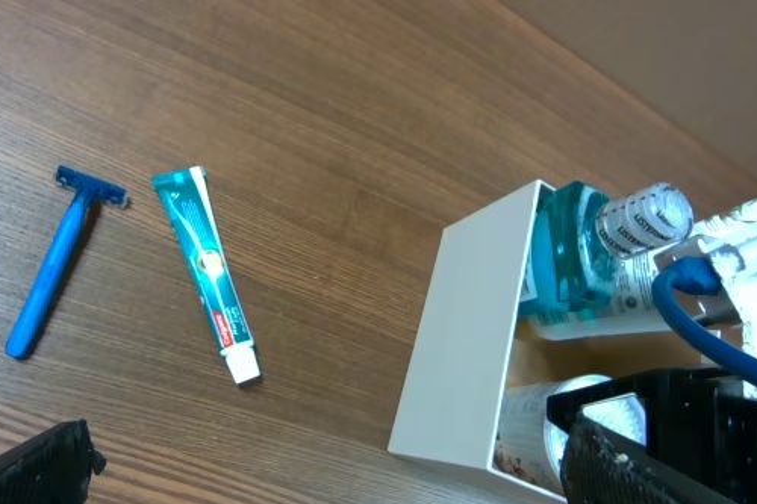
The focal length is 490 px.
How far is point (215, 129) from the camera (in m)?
0.347
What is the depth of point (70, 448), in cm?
8.9
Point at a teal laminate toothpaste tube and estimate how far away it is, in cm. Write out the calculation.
Position in the image: (182, 183)
Opposite edges: (177, 172), (239, 384)
Span in pixels = sqrt((239 - 177)**2 + (384 - 172)**2) = 221 px
Physical span ~ 14.2 cm
Distance from the camera = focal length * physical span / span in pixels = 490 * 14.2 / 221 = 31.5 cm
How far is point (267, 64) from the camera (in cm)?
37.8
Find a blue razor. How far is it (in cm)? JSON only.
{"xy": [94, 189], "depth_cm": 29.3}
